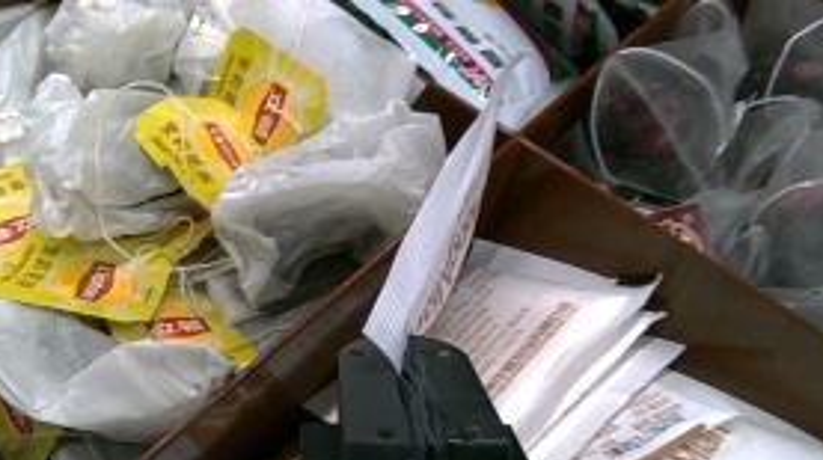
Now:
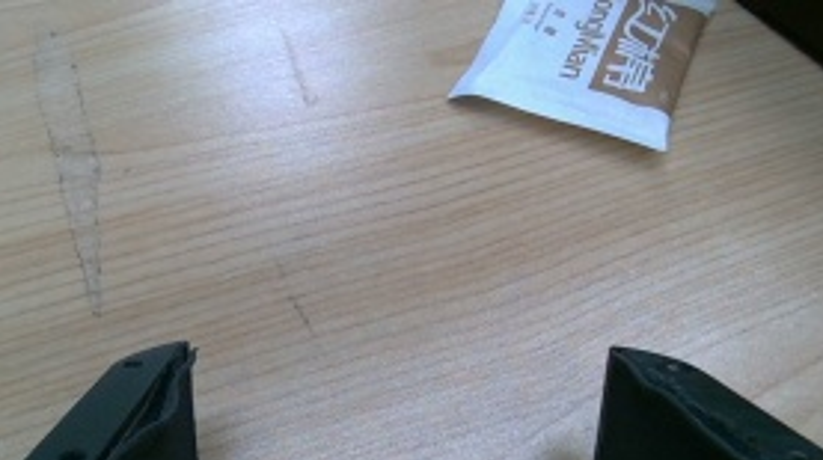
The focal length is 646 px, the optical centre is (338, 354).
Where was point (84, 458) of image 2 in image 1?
on the gripper
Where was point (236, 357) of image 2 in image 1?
out of view
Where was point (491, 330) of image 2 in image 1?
out of view
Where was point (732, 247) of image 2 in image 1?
out of view
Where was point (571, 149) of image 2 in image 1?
out of view
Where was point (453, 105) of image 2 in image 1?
out of view
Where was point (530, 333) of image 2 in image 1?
out of view
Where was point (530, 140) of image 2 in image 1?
out of view
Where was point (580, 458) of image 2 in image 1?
out of view
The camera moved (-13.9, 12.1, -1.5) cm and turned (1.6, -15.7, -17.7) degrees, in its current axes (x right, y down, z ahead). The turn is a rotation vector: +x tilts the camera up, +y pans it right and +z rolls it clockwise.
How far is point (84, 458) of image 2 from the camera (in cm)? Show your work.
Same point in image 1: it moves with the camera, so can't triangulate
Depth: about 6.5 cm
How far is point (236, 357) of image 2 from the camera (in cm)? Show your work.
Same point in image 1: out of view, so can't triangulate
Depth: about 11.5 cm
